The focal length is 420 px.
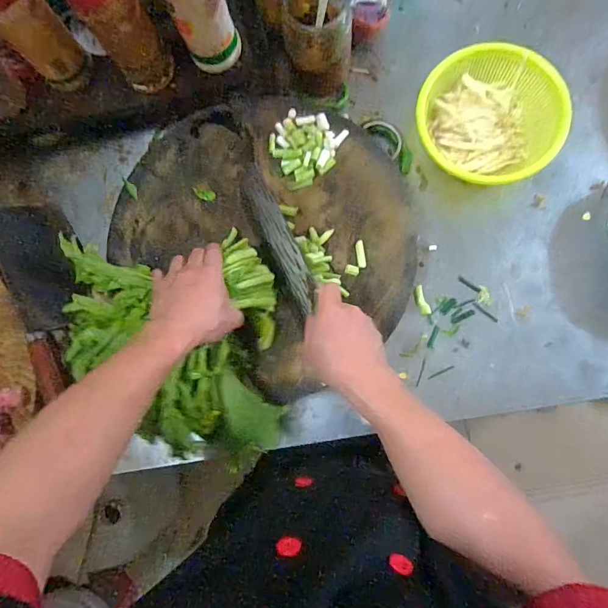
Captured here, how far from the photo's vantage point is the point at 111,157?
25.30 inches

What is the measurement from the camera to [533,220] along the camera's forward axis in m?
0.57

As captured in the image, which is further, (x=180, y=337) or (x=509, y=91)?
(x=509, y=91)

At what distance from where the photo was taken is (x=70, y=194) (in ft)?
2.11

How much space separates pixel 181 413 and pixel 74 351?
15.7 centimetres

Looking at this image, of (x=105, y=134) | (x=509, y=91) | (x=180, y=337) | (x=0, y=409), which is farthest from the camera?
(x=105, y=134)

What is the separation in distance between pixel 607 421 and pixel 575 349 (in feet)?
3.28

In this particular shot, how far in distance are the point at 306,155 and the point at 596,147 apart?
395 millimetres

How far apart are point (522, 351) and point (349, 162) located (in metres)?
0.34

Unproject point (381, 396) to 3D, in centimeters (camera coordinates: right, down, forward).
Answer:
(7.0, 8.4, 38.7)

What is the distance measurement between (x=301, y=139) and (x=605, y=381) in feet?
1.66

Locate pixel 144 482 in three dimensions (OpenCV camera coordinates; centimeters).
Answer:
(-37.5, 41.9, 99.4)

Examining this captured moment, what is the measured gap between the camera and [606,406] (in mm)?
1310

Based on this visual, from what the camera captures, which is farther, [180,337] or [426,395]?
[426,395]

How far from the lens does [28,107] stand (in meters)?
0.59

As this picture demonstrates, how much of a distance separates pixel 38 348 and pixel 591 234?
0.71 metres

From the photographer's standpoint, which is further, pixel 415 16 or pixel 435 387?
pixel 415 16

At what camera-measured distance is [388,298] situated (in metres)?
0.53

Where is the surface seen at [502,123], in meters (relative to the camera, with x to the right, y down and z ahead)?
(0.270, -0.245, 0.576)

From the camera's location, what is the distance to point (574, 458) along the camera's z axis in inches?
51.87

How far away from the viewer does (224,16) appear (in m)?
0.48

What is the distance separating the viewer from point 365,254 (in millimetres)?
546

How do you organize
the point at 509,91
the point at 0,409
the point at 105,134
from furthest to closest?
the point at 105,134, the point at 509,91, the point at 0,409
